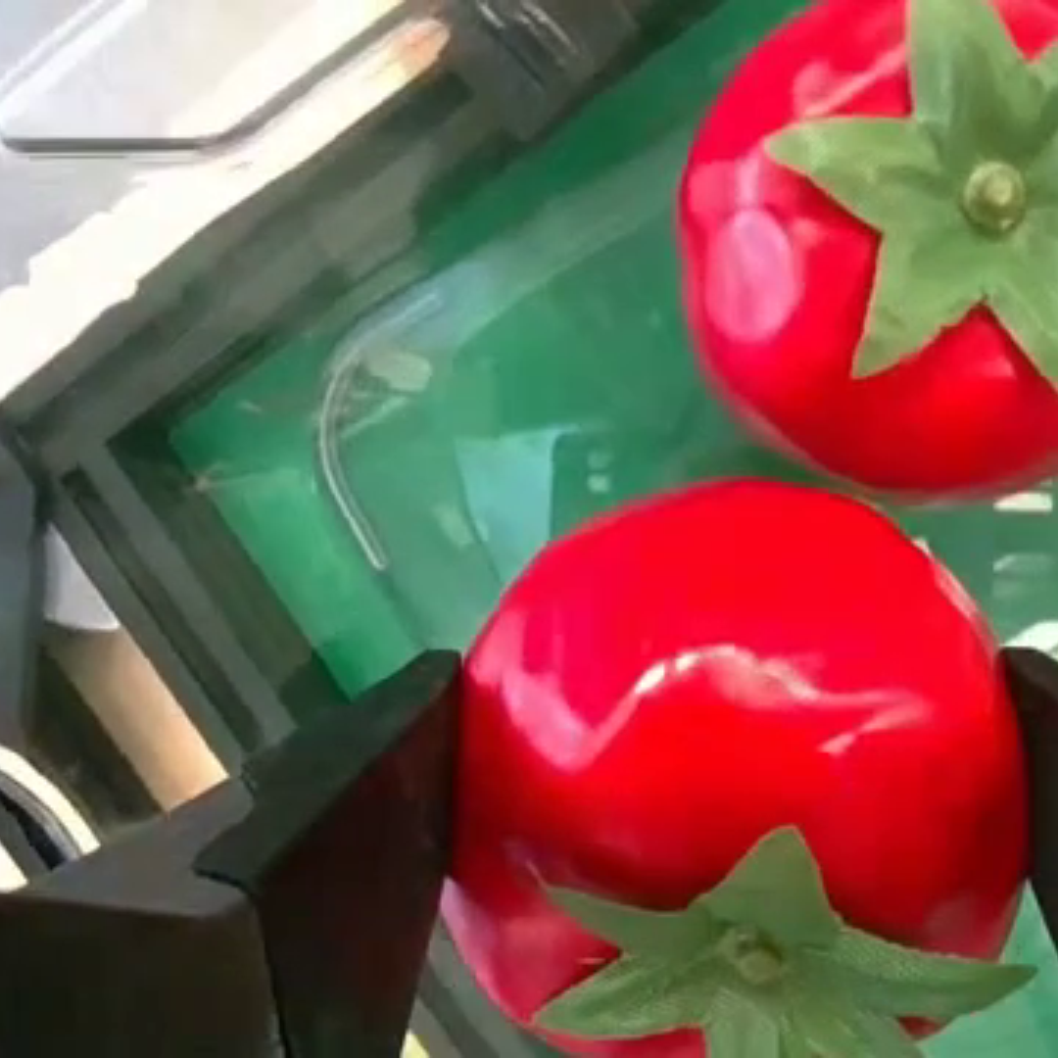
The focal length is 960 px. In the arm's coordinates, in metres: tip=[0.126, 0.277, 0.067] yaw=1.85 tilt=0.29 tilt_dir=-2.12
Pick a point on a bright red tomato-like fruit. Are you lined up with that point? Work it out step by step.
Bright red tomato-like fruit: pixel (730, 739)
Spot straight below the gripper: (735, 704)
Gap right in the picture ≈ 0.002 m
Gap up in the picture ≈ 0.005 m, ignoring height (the point only appears below the landing spot because of the viewpoint)
Picture right, in the arm's axes = (cos(yaw), sin(yaw)) = (cos(1.85), sin(1.85)) = (-0.276, 0.961)
Picture up, in the arm's axes = (-sin(yaw), cos(yaw)) = (-0.961, -0.276)
Move = gap right × picture right + gap up × picture up = 0.002 × (-0.276, 0.961) + 0.005 × (-0.961, -0.276) = (-0.005, 0.001) m
Target = tip + move = (0.126, 0.277) + (-0.005, 0.001) = (0.121, 0.278) m
Distance to move = √((-0.005)² + 0.001²) = 0.005 m
Lined up (within 0.02 m)? 0.005 < 0.02, so yes
